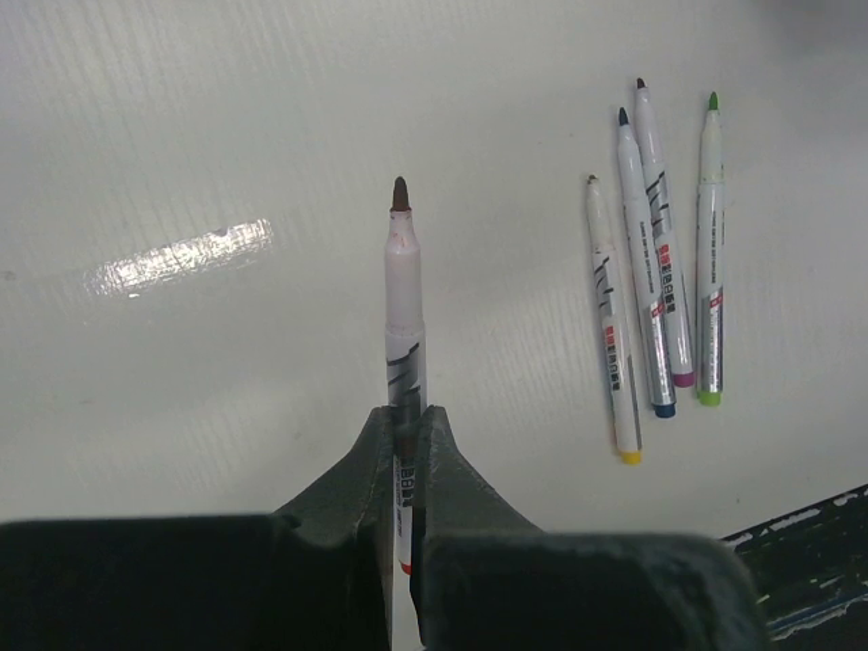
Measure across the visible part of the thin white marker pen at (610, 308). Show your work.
Real size ≈ 13.0 cm
Opposite edges: (593, 175), (632, 464)
Apparent size = √((632 - 593)² + (464 - 175)²) = 292 px
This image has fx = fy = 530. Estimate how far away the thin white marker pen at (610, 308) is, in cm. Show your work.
Distance from the camera = focal length · real size / apparent size = 530 · 13.0 / 292 = 23.6 cm
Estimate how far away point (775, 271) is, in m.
0.239
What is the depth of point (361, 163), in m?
0.199
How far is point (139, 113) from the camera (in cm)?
18.2
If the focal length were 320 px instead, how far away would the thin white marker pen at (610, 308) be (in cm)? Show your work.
Distance from the camera = focal length · real size / apparent size = 320 · 13.0 / 292 = 14.2 cm
